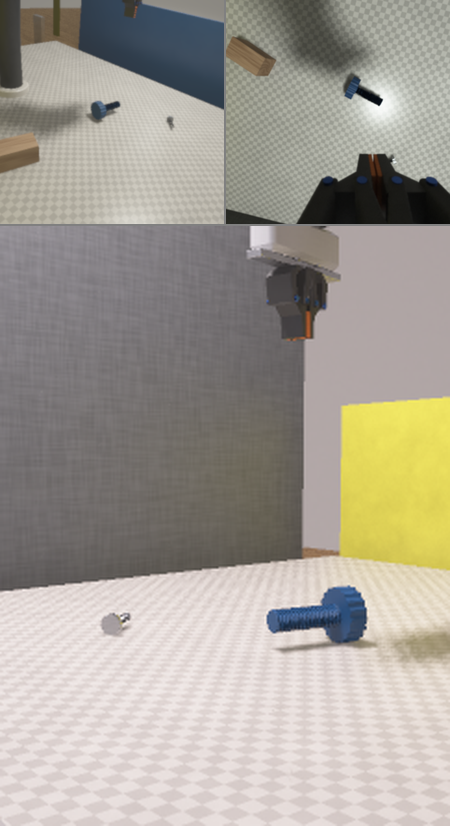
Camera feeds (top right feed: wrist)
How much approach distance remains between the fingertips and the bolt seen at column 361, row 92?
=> Around 0.23 meters forward.
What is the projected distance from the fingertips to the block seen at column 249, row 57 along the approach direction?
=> Looks like 0.22 meters.
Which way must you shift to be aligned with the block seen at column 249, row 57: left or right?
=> Looks like left.
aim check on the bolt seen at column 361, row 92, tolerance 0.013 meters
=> No
